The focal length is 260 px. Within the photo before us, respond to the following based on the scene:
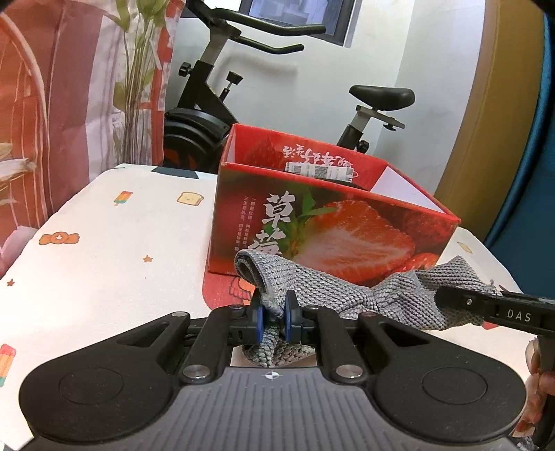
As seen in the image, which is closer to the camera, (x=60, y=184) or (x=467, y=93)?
(x=60, y=184)

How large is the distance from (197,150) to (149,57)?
1.257 ft

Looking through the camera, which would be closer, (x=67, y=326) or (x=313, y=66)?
(x=67, y=326)

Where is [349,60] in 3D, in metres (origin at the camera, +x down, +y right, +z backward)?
(-0.794, 0.350, -0.963)

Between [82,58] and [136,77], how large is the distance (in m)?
0.20

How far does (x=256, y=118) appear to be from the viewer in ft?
3.60

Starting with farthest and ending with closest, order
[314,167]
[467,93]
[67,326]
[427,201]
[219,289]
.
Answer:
[467,93] → [314,167] → [427,201] → [219,289] → [67,326]

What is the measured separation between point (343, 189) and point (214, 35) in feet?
2.56

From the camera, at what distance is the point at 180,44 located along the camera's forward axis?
2.909ft

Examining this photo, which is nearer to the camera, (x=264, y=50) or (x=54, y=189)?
(x=54, y=189)

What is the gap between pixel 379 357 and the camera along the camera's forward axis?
68 millimetres

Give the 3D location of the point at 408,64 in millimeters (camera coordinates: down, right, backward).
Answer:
(-766, 615, -872)

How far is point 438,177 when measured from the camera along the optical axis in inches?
26.35

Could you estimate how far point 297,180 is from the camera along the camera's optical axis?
21.7 centimetres

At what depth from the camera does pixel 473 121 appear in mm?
505

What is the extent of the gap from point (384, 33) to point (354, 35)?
166mm

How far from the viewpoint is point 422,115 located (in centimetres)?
77.4

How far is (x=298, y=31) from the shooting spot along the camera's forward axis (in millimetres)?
520

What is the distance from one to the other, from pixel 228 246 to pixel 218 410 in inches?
8.05

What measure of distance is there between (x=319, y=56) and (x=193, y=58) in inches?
22.21

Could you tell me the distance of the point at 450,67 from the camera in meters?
0.60

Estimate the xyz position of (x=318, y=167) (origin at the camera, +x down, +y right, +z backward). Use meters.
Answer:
(-0.113, 0.077, -0.429)

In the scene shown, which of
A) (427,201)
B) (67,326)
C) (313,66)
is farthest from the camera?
(313,66)
